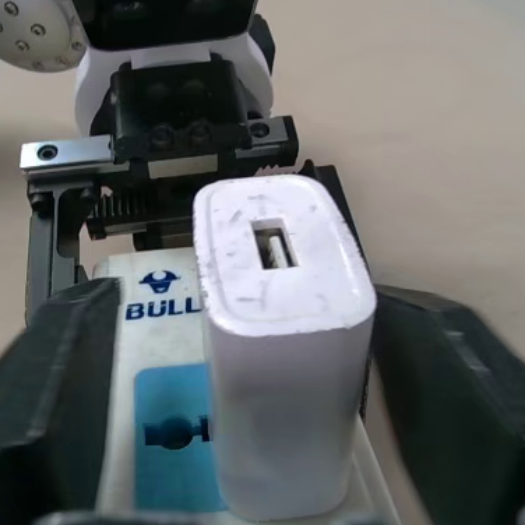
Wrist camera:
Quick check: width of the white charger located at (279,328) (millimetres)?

23

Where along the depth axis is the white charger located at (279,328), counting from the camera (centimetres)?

7.6

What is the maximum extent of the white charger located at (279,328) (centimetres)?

6.1

